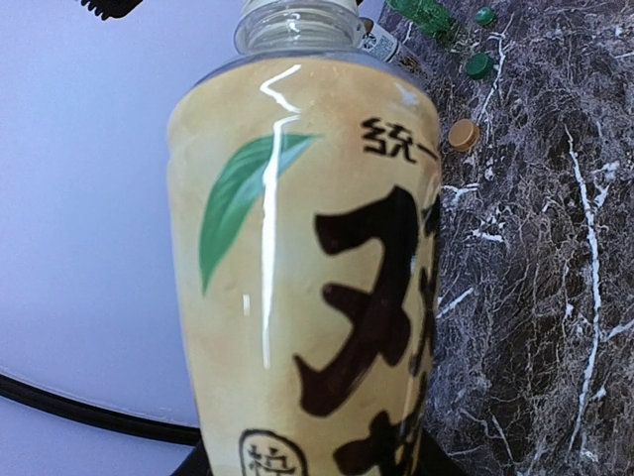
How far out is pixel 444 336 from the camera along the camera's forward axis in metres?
0.307

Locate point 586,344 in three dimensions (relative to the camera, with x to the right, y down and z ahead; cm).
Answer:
(20.6, 7.8, 18.4)

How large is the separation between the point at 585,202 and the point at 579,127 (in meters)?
0.078

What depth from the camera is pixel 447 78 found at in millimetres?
426

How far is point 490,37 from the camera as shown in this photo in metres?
0.366

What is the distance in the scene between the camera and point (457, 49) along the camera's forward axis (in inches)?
16.73

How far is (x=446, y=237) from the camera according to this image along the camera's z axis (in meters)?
0.349

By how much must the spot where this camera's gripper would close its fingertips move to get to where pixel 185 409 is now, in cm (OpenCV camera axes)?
(-24.2, 27.7, 48.5)

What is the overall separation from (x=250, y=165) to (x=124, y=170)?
22.36 inches

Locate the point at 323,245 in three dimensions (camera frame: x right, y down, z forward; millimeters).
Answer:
(2, 1, 55)

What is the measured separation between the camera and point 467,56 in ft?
1.313

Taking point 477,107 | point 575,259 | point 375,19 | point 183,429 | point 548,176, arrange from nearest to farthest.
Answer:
point 575,259, point 548,176, point 477,107, point 183,429, point 375,19

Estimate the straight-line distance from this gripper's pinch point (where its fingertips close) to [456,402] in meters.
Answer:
0.237

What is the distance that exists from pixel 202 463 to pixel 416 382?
0.053 meters

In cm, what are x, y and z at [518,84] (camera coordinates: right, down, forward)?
(24.1, -17.7, 31.1)

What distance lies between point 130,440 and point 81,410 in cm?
10.4

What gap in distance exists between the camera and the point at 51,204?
461 millimetres

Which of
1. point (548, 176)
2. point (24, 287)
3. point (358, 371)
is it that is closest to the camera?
point (358, 371)

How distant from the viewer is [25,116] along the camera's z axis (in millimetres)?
425

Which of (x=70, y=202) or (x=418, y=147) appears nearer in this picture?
(x=418, y=147)

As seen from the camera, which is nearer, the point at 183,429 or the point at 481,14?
the point at 481,14

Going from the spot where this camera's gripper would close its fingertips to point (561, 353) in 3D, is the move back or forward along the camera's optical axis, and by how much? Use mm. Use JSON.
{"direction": "forward", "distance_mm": 108}

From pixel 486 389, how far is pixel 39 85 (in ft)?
2.542

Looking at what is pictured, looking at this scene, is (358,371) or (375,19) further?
(375,19)

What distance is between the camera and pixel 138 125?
0.527 meters

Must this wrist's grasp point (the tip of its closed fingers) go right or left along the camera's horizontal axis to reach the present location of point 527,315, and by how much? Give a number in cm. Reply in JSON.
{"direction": "right", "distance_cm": 18.0}

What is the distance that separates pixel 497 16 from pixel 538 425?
501 millimetres
